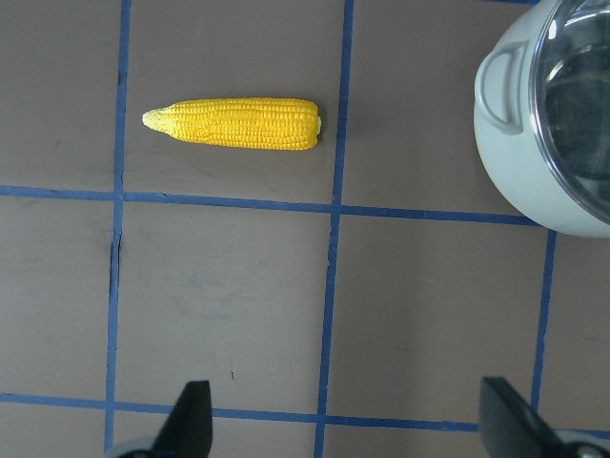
Input: Tell me whether the lid located at (x=570, y=64) sits left of the fingers. Reply YES or NO.
Output: NO
Input: What is the fingertip distance to the corn located at (x=268, y=123)? I need it in centimetres. Tell me briefly.
Output: It measures 32.3 cm.
Input: Whether the pot located at (x=543, y=80) is to the gripper's right. Reply YES or NO.
Output: YES
Input: Please estimate how far the pot located at (x=543, y=80) lies ahead of the gripper tips along its pointing axis. I need it in centimetres. Tell me briefly.
Output: Roughly 19.9 cm ahead of the tips.
Input: Estimate how much forward motion is left before the fingertips come level with the lid located at (x=570, y=64). I need it in centimetres. Tell me briefly.
Output: 29.1 cm forward.
